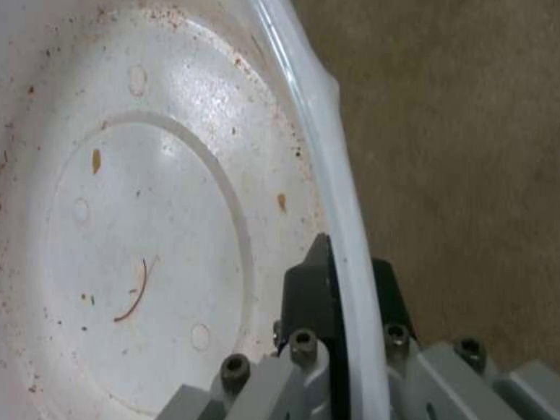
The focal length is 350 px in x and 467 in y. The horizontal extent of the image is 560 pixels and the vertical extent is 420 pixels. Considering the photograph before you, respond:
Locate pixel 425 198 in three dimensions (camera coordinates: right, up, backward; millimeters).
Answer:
(290, 17, -689)

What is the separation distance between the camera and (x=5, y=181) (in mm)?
189

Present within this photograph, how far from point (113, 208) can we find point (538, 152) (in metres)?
0.664

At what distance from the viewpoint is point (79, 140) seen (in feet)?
0.608

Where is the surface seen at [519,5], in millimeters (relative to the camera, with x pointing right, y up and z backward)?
(400, 256, -570)

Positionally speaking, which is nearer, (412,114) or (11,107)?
(11,107)

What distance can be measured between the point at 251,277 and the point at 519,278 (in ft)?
2.076

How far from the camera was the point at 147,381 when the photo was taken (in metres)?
0.184

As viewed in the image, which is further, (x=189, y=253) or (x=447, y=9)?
(x=447, y=9)

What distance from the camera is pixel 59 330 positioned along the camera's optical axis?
0.192m

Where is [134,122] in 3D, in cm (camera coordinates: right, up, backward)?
(-7.0, 3.2, -17.8)

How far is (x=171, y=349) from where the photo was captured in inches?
7.10

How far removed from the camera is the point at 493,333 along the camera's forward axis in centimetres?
65.0

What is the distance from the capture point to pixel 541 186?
58.1 cm

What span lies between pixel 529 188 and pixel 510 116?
101mm

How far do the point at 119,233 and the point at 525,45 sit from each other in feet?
2.185

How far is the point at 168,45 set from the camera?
0.168 m

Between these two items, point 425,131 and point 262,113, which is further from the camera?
point 425,131

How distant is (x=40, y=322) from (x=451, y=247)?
2.212 ft

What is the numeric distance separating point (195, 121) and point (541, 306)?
67.9 cm

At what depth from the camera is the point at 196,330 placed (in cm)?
17.7
